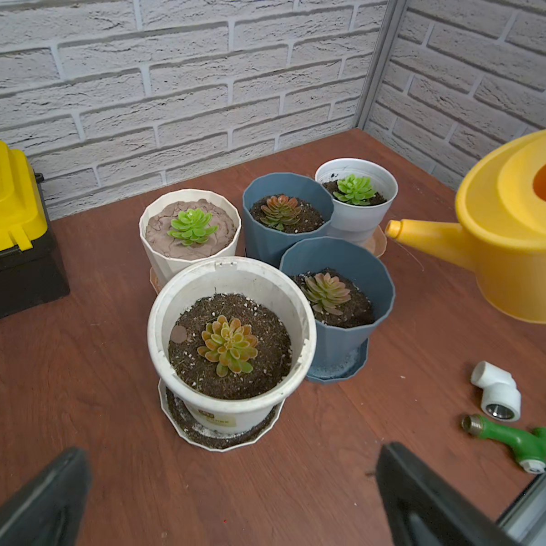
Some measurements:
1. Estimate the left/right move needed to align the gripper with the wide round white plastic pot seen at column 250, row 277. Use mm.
17 mm to the right.
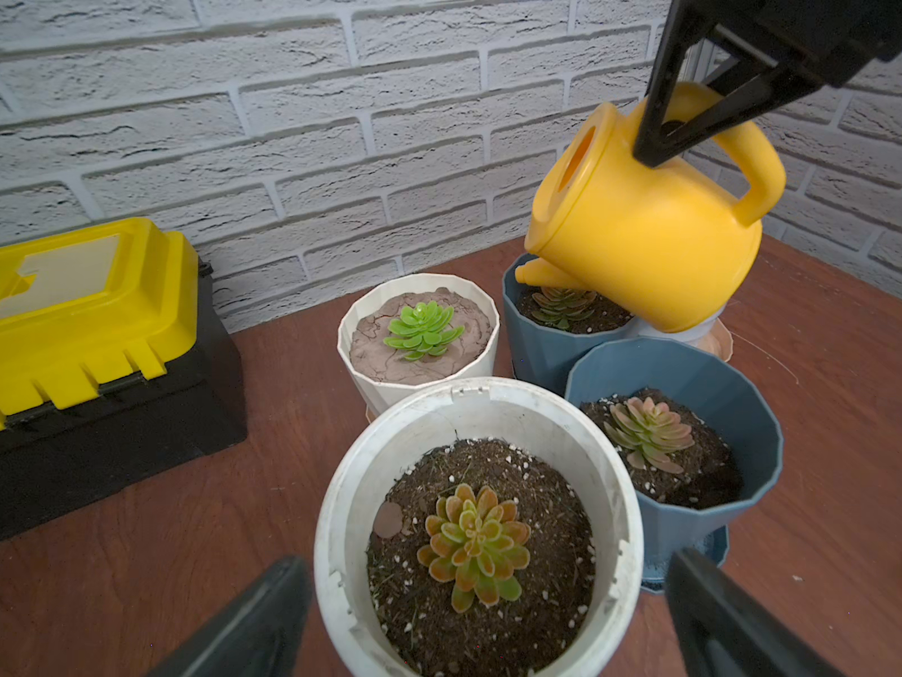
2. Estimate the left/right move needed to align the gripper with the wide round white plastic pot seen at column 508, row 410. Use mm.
12 mm to the right.
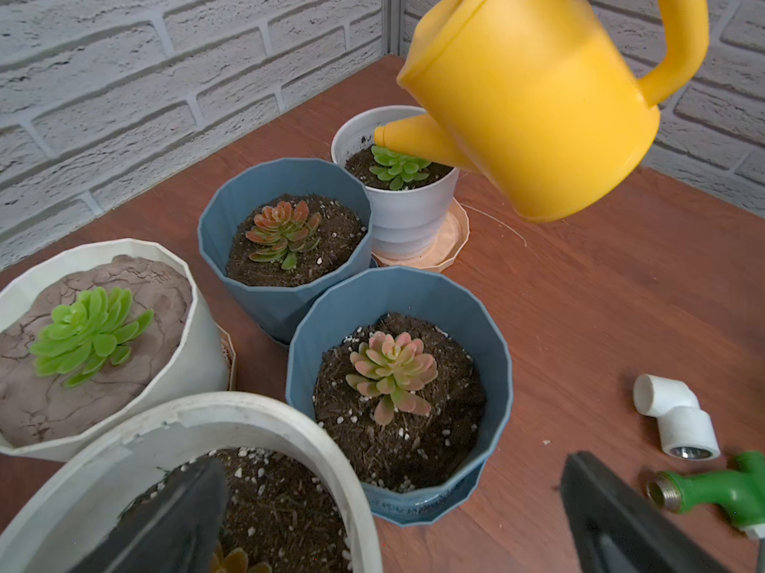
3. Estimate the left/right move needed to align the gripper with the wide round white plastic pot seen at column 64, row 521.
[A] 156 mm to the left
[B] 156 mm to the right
A
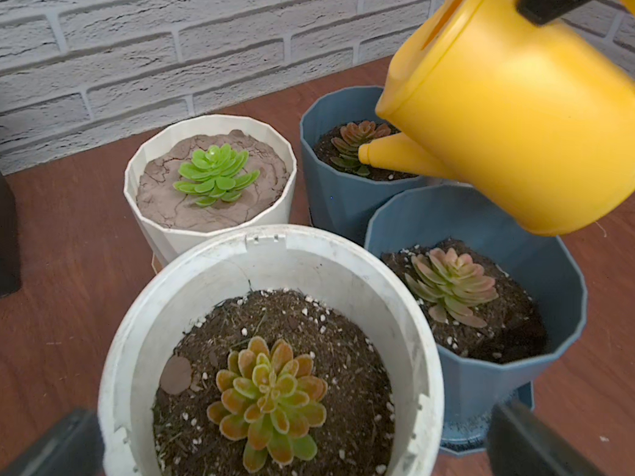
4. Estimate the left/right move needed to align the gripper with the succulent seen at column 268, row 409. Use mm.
15 mm to the left.
